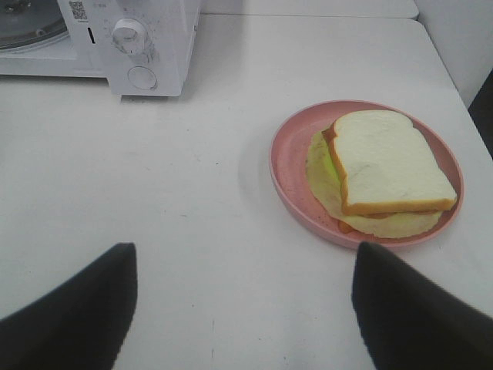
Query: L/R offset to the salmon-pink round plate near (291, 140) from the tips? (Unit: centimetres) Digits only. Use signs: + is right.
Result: 6.3
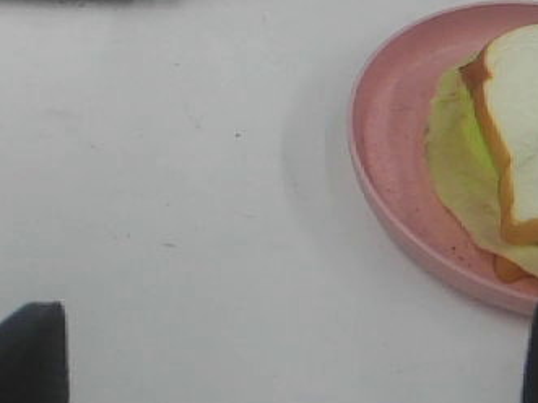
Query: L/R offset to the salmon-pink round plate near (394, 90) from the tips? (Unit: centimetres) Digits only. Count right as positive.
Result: 6.3
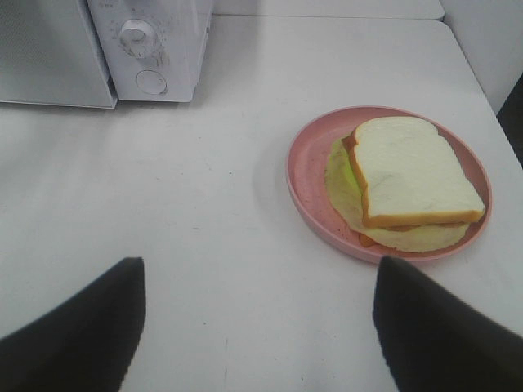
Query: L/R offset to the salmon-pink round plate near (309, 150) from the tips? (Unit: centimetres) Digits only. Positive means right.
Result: 6.3
